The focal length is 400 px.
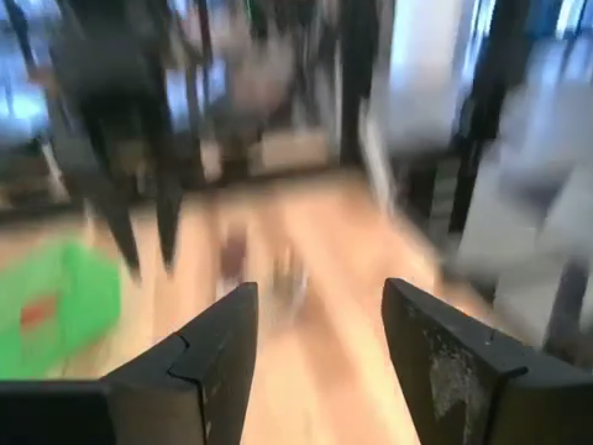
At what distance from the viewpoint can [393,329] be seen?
0.10m

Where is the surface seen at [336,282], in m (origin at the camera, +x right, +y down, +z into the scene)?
(0.045, 0.068, 0.455)

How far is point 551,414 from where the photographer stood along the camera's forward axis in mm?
49

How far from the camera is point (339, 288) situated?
44.4 cm

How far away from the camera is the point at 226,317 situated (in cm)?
8.0

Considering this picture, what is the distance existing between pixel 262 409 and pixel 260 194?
385mm

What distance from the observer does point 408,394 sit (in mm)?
89

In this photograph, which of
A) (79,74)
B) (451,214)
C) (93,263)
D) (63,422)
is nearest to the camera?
(63,422)

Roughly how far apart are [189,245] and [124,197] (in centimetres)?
28.8

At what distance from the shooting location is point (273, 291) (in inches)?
16.35

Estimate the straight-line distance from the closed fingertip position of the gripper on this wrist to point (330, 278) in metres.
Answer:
0.35

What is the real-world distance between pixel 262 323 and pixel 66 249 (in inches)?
9.22

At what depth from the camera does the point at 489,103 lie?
66.6 centimetres

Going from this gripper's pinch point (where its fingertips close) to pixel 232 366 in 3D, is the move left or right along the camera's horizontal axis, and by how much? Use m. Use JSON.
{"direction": "left", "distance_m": 0.020}

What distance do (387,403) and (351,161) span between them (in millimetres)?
422

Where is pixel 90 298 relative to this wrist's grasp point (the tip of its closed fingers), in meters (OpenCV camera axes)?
(-0.197, 0.049, 0.251)

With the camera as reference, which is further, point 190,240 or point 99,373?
point 190,240

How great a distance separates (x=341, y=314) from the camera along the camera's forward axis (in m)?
0.41

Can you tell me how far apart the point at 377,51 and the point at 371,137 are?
12.1cm

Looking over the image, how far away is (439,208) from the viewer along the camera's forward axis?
0.74m

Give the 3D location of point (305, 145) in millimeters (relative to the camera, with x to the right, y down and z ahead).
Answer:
(14, -125, 653)

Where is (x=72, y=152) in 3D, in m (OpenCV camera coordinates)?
(-0.135, -0.042, 0.236)

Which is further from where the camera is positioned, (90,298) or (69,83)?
(90,298)

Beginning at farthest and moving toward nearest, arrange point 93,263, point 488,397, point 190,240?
point 190,240, point 93,263, point 488,397

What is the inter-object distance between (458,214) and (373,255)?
33.2 centimetres

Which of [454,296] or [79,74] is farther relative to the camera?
[454,296]

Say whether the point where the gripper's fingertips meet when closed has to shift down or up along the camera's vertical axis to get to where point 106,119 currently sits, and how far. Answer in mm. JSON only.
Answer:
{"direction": "up", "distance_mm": 83}
